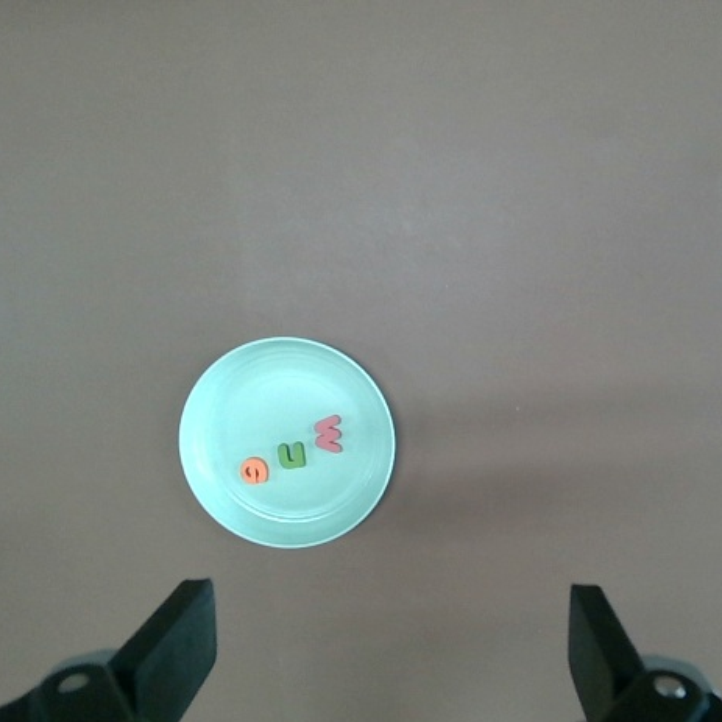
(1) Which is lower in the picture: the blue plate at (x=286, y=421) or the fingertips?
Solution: the fingertips
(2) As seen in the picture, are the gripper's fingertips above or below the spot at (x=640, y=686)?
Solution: above
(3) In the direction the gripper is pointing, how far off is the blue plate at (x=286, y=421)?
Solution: 410 mm
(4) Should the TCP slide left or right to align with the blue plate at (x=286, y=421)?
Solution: left
